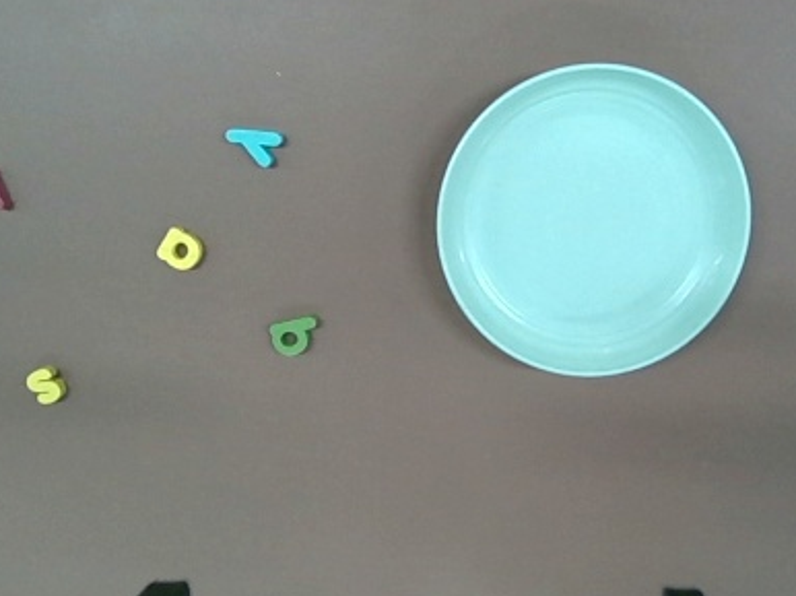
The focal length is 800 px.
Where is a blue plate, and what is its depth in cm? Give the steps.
Position in the image: (597, 192)
Endpoints: (438, 220), (749, 220)
Size in pixels = 749 - 438 = 311 px
Actual size ≈ 19.7 cm
Depth = focal length × actual size / size in pixels = 800 × 19.7 / 311 = 50.7 cm
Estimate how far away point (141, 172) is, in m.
0.520
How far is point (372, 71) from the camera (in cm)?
50.5
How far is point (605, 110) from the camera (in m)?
0.504
